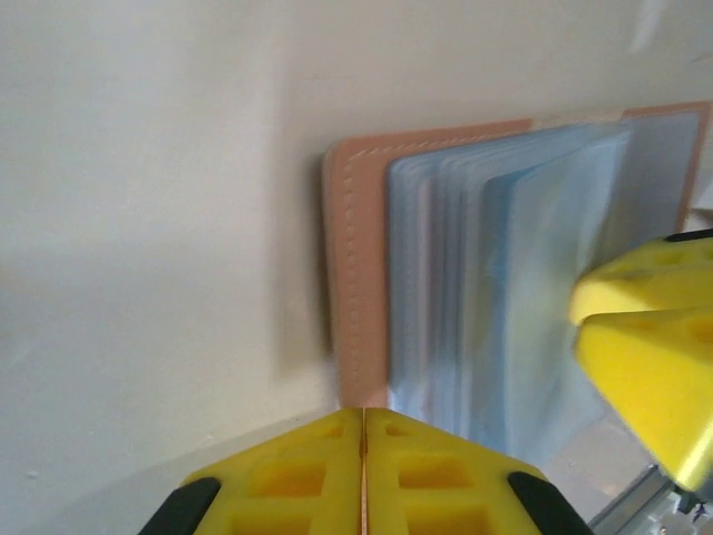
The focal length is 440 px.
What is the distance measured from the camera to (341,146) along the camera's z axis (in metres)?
0.077

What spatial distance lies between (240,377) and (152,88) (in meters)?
0.052

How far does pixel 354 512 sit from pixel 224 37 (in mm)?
70

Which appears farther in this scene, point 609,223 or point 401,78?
point 609,223

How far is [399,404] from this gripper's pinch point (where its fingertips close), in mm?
11

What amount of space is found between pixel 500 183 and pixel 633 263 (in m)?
0.069

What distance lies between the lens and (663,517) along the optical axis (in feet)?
1.010

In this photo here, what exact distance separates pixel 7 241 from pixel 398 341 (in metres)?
0.068

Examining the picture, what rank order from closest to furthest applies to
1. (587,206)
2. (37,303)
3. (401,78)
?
(37,303) → (401,78) → (587,206)

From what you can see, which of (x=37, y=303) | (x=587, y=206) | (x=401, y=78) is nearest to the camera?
(x=37, y=303)

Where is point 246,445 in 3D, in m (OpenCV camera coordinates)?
(-0.022, 0.036, 0.089)

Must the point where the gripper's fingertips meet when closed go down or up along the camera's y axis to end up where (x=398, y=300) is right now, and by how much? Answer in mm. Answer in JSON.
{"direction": "up", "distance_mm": 28}

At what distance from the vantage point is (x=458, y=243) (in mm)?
91

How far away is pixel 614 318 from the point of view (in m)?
0.112

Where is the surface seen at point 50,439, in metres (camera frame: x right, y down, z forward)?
(-0.047, 0.027, 0.067)

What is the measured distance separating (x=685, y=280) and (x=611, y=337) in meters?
0.035

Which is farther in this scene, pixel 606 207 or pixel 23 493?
pixel 606 207

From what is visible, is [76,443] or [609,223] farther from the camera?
[609,223]

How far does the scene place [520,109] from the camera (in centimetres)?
10.8

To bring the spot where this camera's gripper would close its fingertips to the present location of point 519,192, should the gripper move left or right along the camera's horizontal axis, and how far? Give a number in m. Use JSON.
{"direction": "right", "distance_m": 0.036}

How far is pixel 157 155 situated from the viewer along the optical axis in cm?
6.5

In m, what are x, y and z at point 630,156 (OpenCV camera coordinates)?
(0.088, -0.035, 0.139)

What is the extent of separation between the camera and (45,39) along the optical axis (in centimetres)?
5.4

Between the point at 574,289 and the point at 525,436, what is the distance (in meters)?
0.050

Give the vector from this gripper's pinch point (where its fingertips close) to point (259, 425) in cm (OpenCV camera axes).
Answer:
(-2.2, -0.3, -0.5)

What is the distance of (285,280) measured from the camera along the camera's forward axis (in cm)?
8.3

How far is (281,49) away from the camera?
7.1cm
